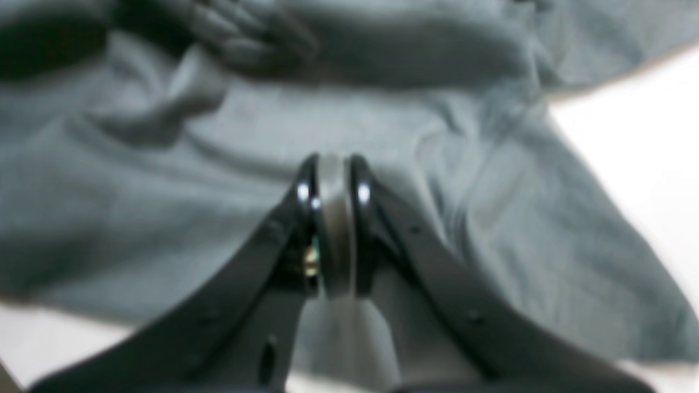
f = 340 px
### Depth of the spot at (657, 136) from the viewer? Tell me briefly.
Roughly 185 millimeters.

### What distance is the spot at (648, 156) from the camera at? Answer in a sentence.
It's 184 millimeters away.

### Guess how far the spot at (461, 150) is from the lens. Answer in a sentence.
It's roughly 177 millimeters from the lens.

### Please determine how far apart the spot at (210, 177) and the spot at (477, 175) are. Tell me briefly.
Estimated: 137 millimeters.

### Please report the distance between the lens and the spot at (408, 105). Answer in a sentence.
I'd say 185 millimeters.

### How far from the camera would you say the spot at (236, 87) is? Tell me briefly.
About 185 millimeters.

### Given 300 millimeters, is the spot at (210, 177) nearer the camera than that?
Yes.

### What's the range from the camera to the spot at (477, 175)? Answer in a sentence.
It's roughly 172 millimeters from the lens.

